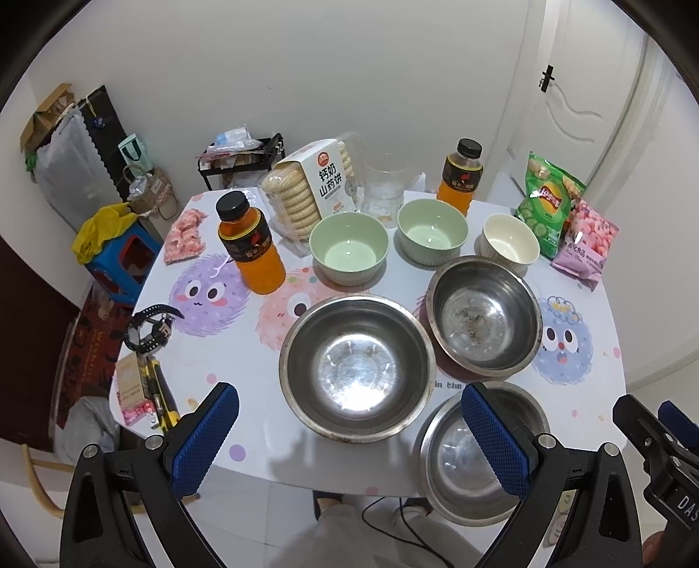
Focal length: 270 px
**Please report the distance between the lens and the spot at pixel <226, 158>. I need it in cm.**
I'd say 80.8 cm.

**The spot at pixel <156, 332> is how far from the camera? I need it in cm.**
36.1 cm or so.

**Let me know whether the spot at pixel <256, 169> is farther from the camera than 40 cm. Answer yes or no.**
Yes

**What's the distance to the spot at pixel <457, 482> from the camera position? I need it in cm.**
It's 28.0 cm away.

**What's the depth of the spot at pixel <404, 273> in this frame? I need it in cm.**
It's roughly 42.7 cm from the lens.

